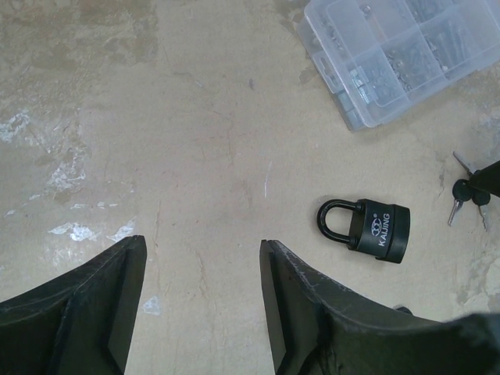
Is the gap between the gripper fingertips and the black padlock at most 60 centimetres, measured in a straight line?
=> yes
The black padlock: which way does the key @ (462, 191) have to move to get there, right or left?
=> left
